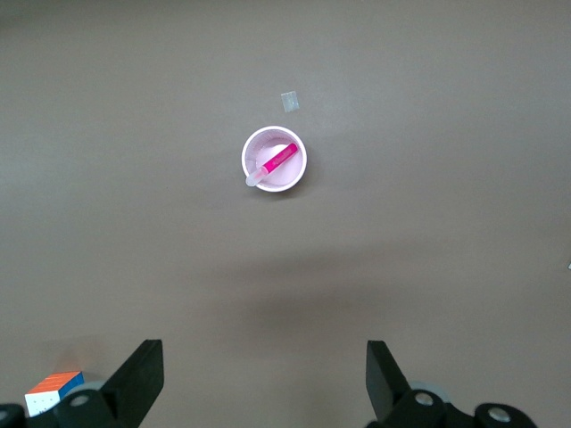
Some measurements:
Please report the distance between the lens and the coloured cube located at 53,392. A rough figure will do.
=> Around 579 mm
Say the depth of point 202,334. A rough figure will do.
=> Around 618 mm
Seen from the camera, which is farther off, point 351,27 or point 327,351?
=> Point 327,351
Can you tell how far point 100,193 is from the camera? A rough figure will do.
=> Around 589 mm
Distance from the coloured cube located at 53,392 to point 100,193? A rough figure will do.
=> Around 345 mm
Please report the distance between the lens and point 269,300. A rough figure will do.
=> Around 601 mm
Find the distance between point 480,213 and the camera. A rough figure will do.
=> Around 560 mm
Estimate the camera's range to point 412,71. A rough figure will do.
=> Around 533 mm
